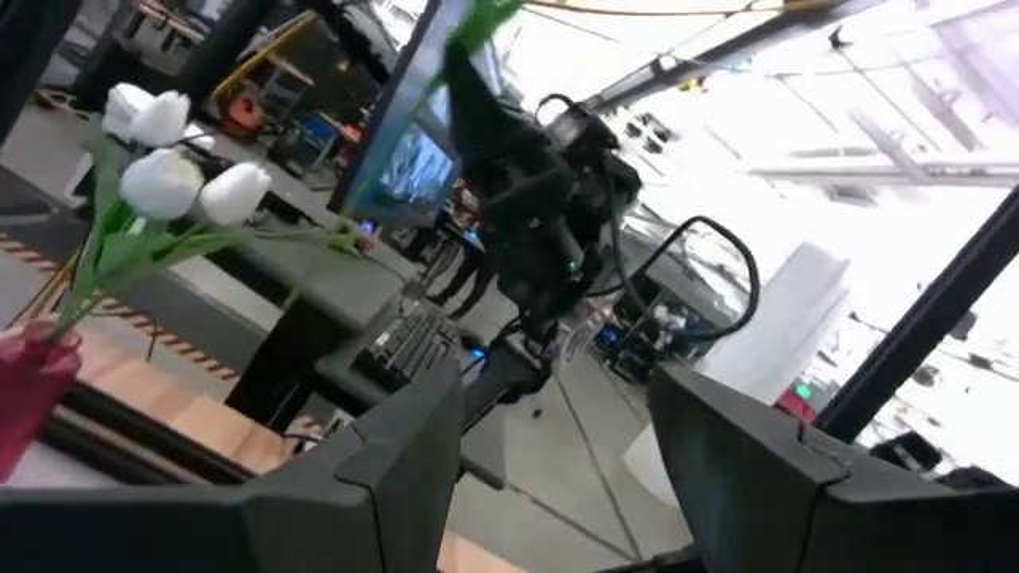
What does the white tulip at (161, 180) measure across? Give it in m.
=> It's about 0.042 meters across.
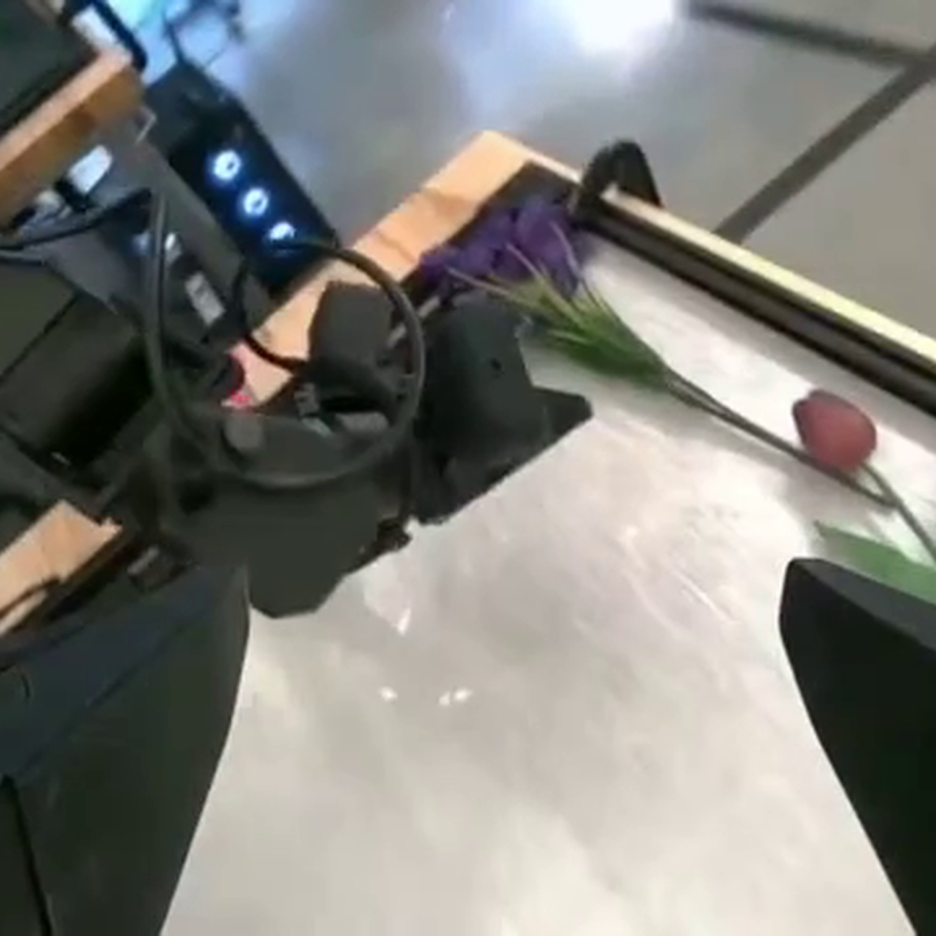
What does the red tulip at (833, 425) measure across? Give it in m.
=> It's about 0.045 meters across.
